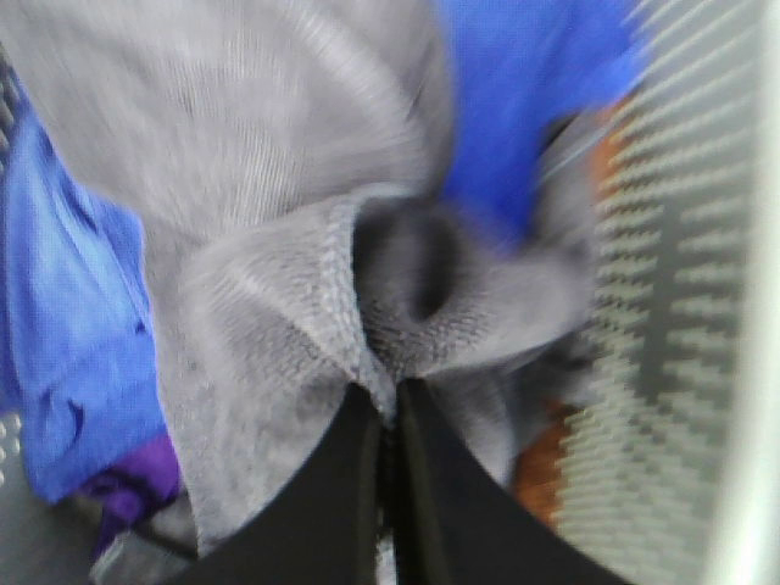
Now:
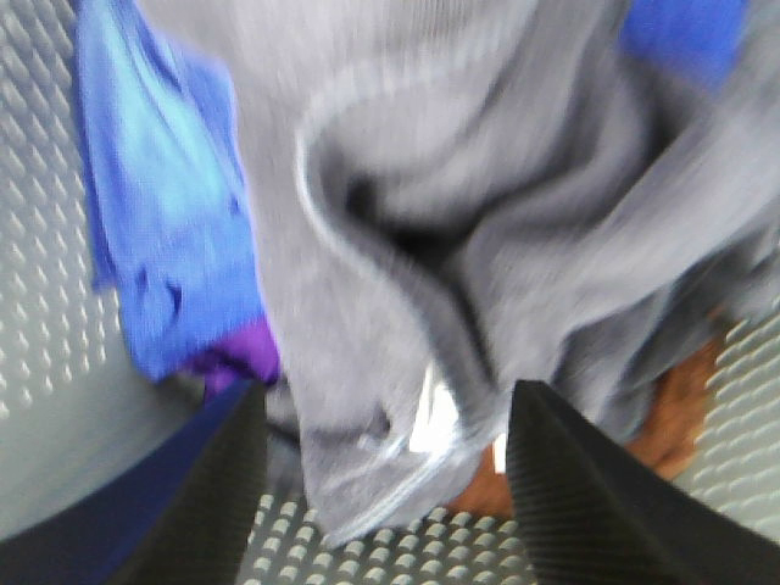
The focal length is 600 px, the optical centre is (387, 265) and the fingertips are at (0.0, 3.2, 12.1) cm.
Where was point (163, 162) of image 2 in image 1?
[75, 290]
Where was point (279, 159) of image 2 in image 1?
[179, 284]
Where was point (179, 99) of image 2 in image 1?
[94, 236]
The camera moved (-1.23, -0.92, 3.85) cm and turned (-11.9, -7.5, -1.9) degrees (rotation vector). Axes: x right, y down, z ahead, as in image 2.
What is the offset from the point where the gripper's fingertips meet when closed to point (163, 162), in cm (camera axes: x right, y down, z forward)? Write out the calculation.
Match in image 1: (75, 290)
Lens distortion: small
Without the rotation = (75, 290) rotated by (11.9, 7.5, 1.9) degrees = (167, 158)
Parallax in x = 167 - 163 = 4 px, too small to triangulate
Depth ≈ 21.9 cm
Right of the camera = (x - centre x) · depth / focal length = (163 - 387) · 21.9 / 600 = -8.2 cm
Down from the camera = (y - centre y) · depth / focal length = (162 - 265) · 21.9 / 600 = -3.8 cm
From the fingertips = (right, down, depth) - fingertips = (-8.2, -3.8, 21.9) - (0.0, 3.2, 12.1) = (-8.2, -7.0, 9.8) cm
If I closed now, would that point be between the fingertips? no
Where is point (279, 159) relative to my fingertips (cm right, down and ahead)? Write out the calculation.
Match in image 1: (179, 284)
Lens distortion: small
Without the rotation = (179, 284) rotated by (11.9, 7.5, 1.9) degrees = (263, 154)
Parallax in x = 263 - 279 = -16 px
Pixels from centre = 263 - 387 = -124 px
Depth = (focal length · move right - pixels from centre · move ahead) / parallax = (600 · (-1.23) - (-124) · 3.85) / (-16) = (-738 - (-477.4)) / (-16) = -260.6 / (-16) = 16.3 cm
Right of the camera = (x - centre x) · depth / focal length = (279 - 387) · 16.3 / 600 = -2.9 cm
Down from the camera = (y - centre y) · depth / focal length = (159 - 265) · 16.3 / 600 = -2.9 cm
From the fingertips = (right, down, depth) - fingertips = (-2.9, -2.9, 16.3) - (0.0, 3.2, 12.1) = (-2.9, -6.1, 4.2) cm
If I closed now, would that point be between the fingertips? no
